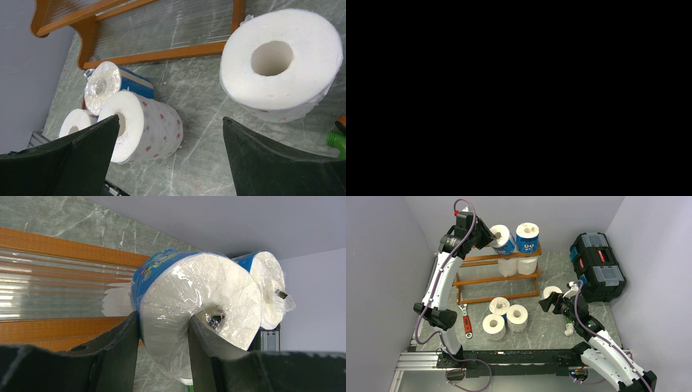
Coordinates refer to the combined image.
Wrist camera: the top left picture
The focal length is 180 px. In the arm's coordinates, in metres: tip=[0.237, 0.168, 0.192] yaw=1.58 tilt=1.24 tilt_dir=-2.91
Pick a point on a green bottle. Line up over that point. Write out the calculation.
Green bottle: pixel (336, 139)
Going straight down, the gripper lands at: (232, 135)
Error right in the picture: about 0.131 m
Error up in the picture: about -0.011 m
Picture right, in the arm's axes = (cos(yaw), sin(yaw)) = (cos(1.58), sin(1.58)) = (-0.009, 1.000)
Picture up, in the arm's axes = (-sin(yaw), cos(yaw)) = (-1.000, -0.009)
Move = error right * picture right + error up * picture up = 0.131 * (-0.009, 1.000) + (-0.011) * (-1.000, -0.009) = (0.010, 0.131) m
New position = tip + move = (0.237, 0.168) + (0.010, 0.131) = (0.247, 0.299) m
Length of the move = sqrt(0.010^2 + 0.131^2) = 0.131 m
Lined up already (within 0.02 m)? 0.131 >= 0.02, so no
